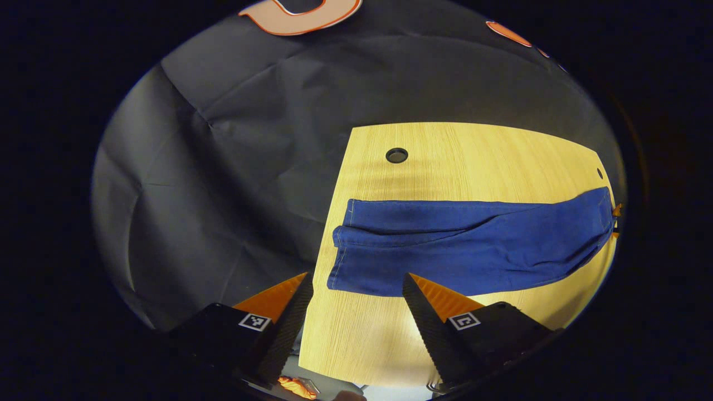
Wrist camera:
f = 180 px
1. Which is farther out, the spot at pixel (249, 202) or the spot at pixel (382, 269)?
spot at pixel (249, 202)
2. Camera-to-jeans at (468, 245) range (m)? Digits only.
0.240
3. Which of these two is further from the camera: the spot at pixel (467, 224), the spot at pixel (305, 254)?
spot at pixel (305, 254)
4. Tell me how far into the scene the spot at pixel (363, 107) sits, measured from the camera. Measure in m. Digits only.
0.386
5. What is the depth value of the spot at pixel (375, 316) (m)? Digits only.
0.228
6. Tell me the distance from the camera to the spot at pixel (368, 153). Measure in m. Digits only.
0.409
